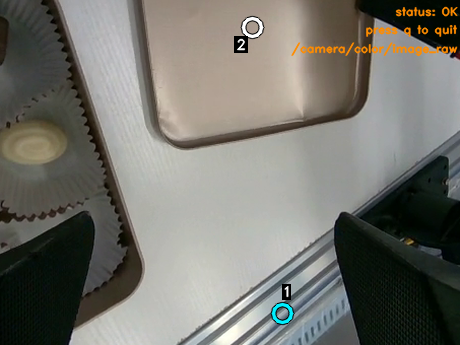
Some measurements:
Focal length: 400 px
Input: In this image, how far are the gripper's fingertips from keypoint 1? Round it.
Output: approximately 31 centimetres
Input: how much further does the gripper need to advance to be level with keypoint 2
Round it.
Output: approximately 20 centimetres
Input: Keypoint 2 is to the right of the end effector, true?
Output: yes
